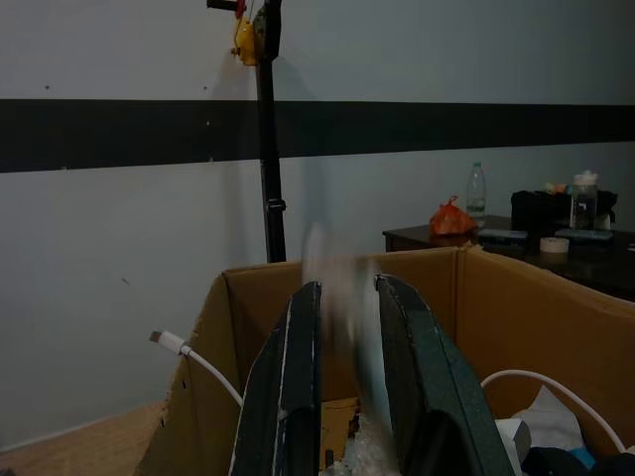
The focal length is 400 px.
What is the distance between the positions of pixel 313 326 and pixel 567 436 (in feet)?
0.83

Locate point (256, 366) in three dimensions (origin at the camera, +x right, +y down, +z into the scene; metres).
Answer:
(-0.012, 0.026, 0.079)

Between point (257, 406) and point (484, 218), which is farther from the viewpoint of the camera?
point (484, 218)

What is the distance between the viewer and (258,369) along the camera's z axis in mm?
78

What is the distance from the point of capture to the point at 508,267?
1.112ft

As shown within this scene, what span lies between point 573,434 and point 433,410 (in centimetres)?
25.3

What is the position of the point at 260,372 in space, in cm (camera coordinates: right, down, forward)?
(-1.1, 2.7, 7.7)

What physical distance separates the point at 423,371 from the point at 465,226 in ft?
3.48

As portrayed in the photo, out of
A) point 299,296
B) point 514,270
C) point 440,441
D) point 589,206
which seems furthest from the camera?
point 589,206

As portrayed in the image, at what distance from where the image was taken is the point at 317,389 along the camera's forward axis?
68 millimetres

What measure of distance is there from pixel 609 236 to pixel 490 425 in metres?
1.09

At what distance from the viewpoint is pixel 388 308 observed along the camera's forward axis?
0.09 metres

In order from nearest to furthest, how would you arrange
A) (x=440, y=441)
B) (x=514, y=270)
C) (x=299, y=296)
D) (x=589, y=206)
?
(x=440, y=441)
(x=299, y=296)
(x=514, y=270)
(x=589, y=206)

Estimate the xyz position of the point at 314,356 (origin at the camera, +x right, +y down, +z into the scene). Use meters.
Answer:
(-0.001, 0.022, 0.073)

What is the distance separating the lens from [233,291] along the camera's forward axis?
355 millimetres

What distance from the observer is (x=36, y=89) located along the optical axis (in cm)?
81.4

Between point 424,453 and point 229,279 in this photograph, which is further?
point 229,279

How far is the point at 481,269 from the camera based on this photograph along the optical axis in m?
0.37

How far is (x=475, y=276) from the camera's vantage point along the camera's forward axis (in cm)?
37.9

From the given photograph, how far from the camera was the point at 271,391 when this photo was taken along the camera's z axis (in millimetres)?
71

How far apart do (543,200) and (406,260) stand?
0.78 metres

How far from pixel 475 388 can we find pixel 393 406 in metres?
0.02

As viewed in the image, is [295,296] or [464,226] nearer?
[295,296]
